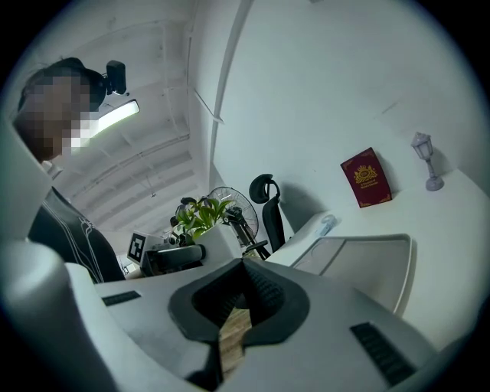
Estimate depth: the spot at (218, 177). I'd estimate 99.8in.
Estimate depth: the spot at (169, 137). I'd estimate 85.8in.
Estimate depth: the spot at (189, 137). I'd estimate 99.2in.
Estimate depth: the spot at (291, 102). I'd estimate 19.5in.
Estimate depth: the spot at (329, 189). I'd estimate 21.9in.
